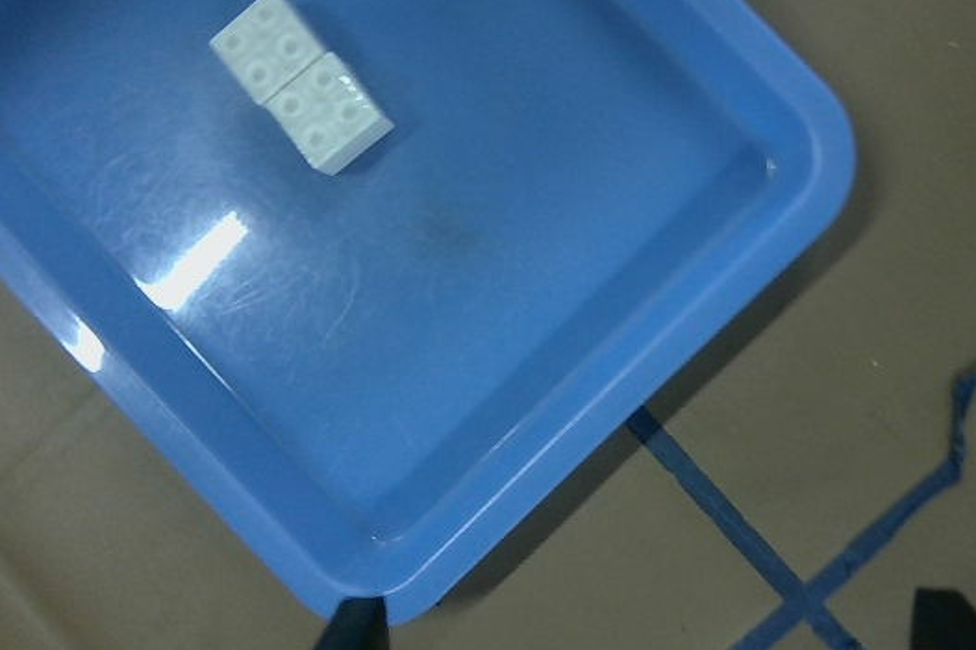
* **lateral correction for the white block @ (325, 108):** left
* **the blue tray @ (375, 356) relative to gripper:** 9.5 cm left, 1.5 cm up and 18.6 cm forward
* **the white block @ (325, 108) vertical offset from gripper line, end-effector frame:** 11.2 cm up
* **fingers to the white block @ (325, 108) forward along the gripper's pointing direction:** 17.8 cm
